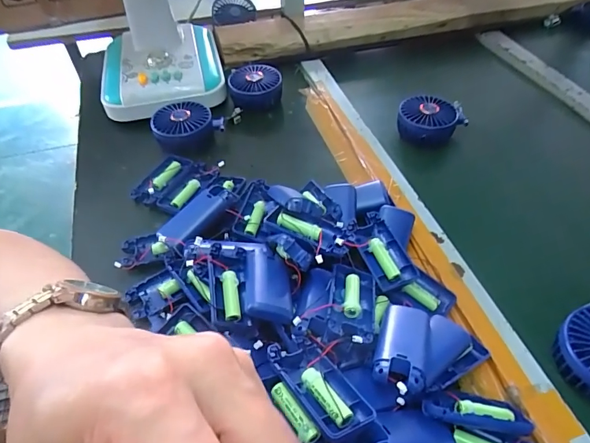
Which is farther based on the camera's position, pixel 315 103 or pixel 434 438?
pixel 315 103

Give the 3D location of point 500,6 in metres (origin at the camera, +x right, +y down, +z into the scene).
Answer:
(0.406, -0.426, 0.816)

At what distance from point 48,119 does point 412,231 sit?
1692 millimetres

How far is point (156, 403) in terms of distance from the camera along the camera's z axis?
10.7cm

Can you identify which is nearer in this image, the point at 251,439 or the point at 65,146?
the point at 251,439

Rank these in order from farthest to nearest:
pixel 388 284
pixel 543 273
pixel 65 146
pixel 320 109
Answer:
pixel 65 146, pixel 543 273, pixel 320 109, pixel 388 284

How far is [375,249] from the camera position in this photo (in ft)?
1.450

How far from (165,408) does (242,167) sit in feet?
1.679

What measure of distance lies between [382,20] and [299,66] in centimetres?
18.1

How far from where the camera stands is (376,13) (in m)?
0.776

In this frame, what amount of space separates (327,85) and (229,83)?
0.175 m

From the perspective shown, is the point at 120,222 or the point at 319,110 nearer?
the point at 120,222

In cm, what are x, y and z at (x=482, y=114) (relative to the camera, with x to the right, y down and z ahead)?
(35.9, -20.5, 78.7)

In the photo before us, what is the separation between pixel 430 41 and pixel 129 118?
0.570 metres

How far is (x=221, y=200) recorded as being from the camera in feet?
1.585

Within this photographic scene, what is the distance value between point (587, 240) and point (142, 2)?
2.997 feet

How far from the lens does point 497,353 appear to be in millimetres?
393

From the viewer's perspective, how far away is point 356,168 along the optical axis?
1.940 ft

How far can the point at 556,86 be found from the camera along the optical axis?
70.3cm

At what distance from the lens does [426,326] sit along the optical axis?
0.389 metres

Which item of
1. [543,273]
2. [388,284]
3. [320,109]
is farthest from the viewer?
[543,273]

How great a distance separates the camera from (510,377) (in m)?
0.377

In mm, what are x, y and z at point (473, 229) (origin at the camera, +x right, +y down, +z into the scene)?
(388, 16, 887)
